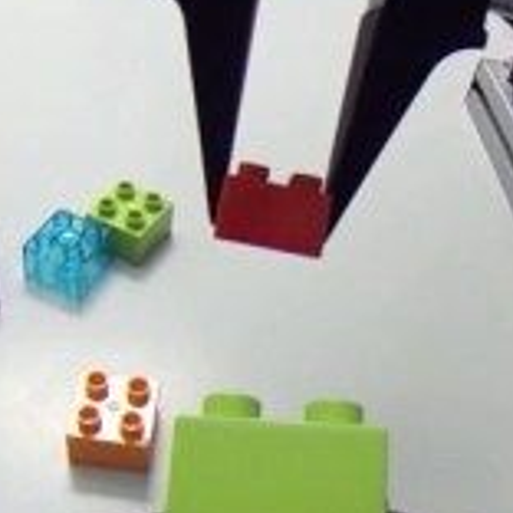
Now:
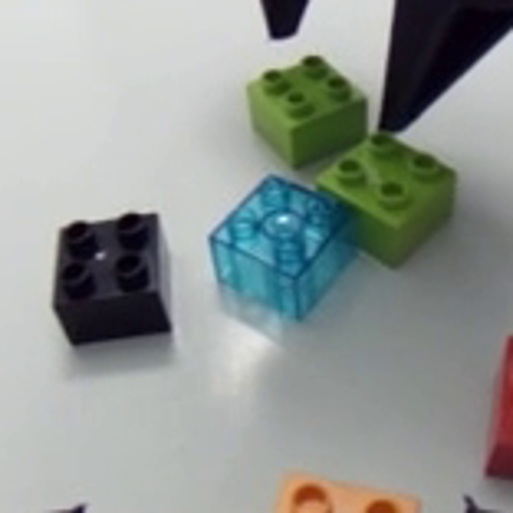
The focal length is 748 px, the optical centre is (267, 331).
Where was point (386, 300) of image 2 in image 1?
[134, 287]
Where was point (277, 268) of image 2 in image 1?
[65, 266]
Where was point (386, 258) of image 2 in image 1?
[132, 259]
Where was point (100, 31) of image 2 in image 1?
out of view
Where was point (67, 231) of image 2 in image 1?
out of view
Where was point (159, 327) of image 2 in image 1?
out of view
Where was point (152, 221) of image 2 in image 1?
out of view
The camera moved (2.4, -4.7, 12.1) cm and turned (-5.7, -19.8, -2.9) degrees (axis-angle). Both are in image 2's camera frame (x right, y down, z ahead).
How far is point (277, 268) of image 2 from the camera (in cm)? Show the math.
Match in image 1: (65, 266)
Lens distortion: too large to triangulate
Depth ≈ 20.3 cm
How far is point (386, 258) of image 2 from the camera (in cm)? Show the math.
Match in image 1: (132, 259)
Lens distortion: small
Without the rotation = (132, 259) rotated by (5.7, 19.8, 2.9) degrees = (399, 182)
Disparity in y = 182 − 258 = -76 px
Pixels from centre = 182 − 331 = -149 px
Depth = (focal length × move down − pixels from centre × move ahead) ÷ disparity = (748 × (-4.7) − (-149) × 12.1) ÷ (-76) = (-3515.6 − (-1802.9)) ÷ (-76) = -1712.7 ÷ (-76) = 22.5 cm
